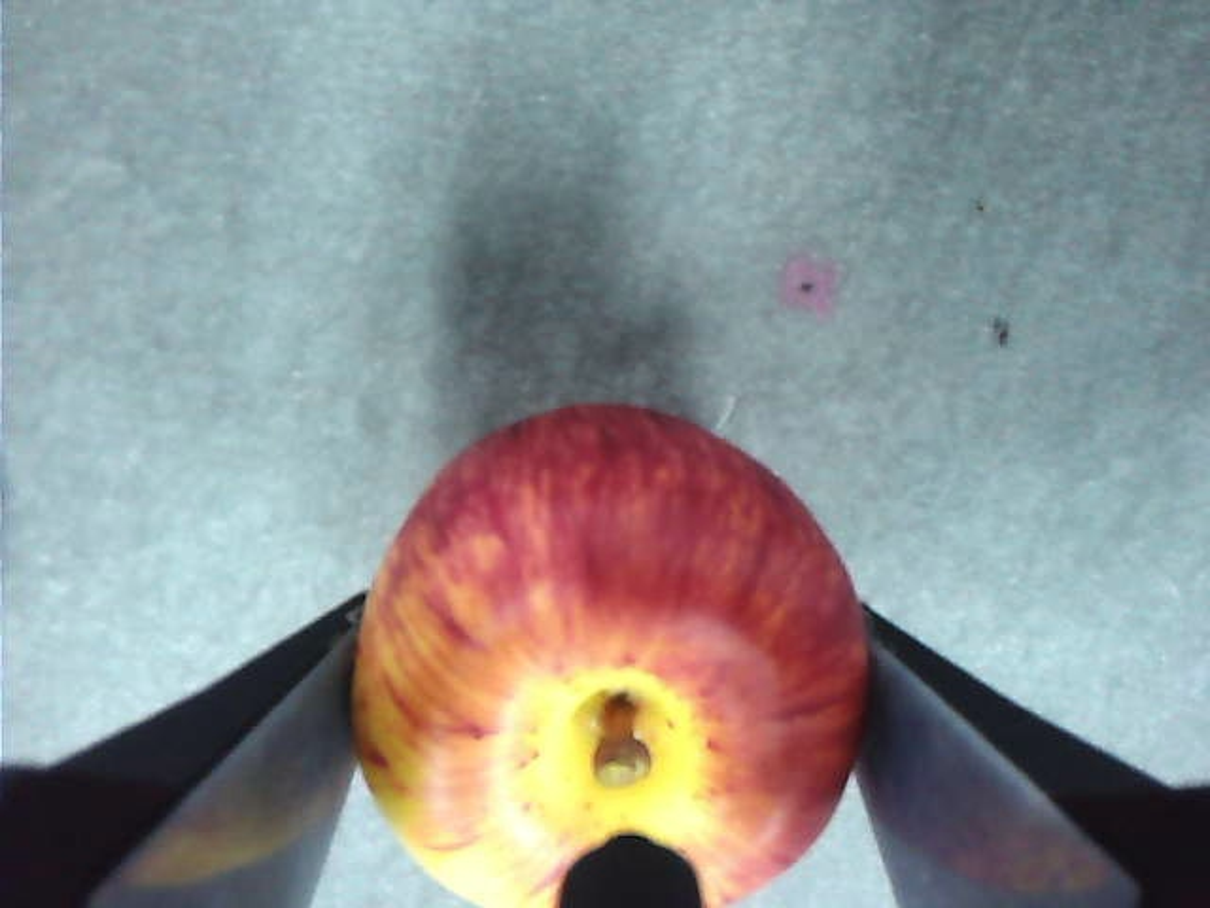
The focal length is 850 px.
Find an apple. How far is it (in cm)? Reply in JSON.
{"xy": [611, 644], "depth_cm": 9.8}
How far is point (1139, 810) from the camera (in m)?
0.070
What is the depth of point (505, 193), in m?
0.153
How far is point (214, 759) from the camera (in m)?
0.081
